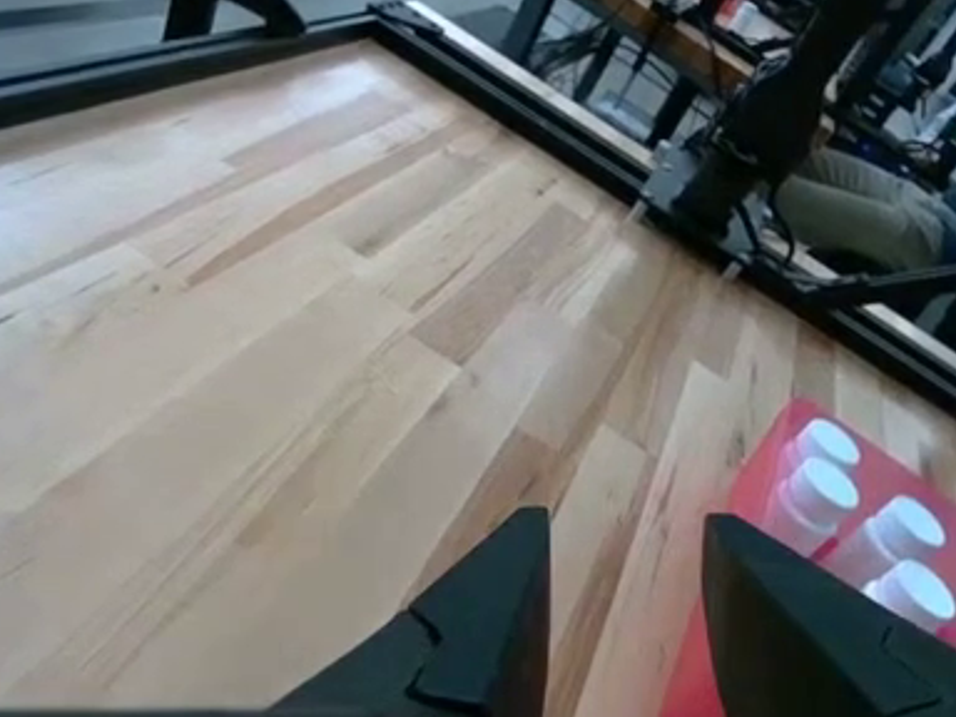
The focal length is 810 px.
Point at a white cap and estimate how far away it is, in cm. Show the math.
Position in the image: (909, 529)
Opposite edges: (885, 506), (932, 554)
Apparent span = sqrt((932 - 885)**2 + (554 - 506)**2) = 67 px
Physical span ~ 3.5 cm
Depth = focal length * physical span / apparent span = 810 * 3.5 / 67 = 42.3 cm
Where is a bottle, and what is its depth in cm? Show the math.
Position in the image: (810, 506)
Opposite edges: (782, 483), (836, 527)
Apparent span = sqrt((836 - 782)**2 + (527 - 483)**2) = 70 px
Physical span ~ 3.7 cm
Depth = focal length * physical span / apparent span = 810 * 3.7 / 70 = 42.8 cm
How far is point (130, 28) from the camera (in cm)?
230.2
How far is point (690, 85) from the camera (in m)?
1.79
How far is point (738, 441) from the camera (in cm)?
57.0
